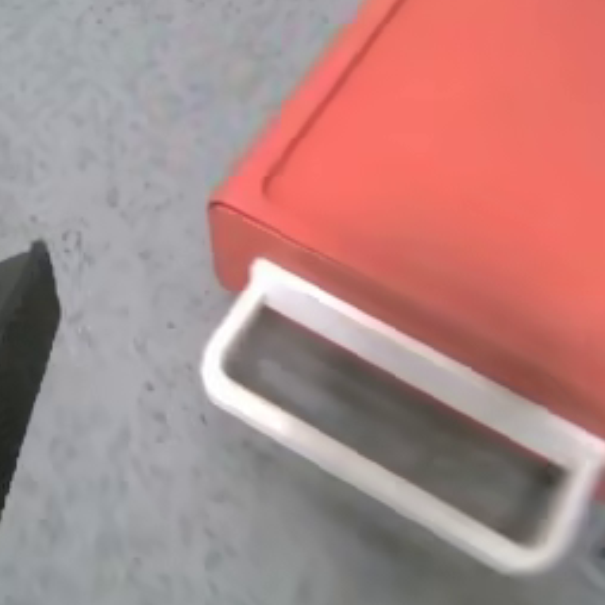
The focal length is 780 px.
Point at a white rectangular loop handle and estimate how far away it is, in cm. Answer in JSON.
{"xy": [277, 289], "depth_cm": 31.0}
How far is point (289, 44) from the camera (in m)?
0.43
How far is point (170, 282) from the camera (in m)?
0.36
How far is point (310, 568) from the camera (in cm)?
30.8
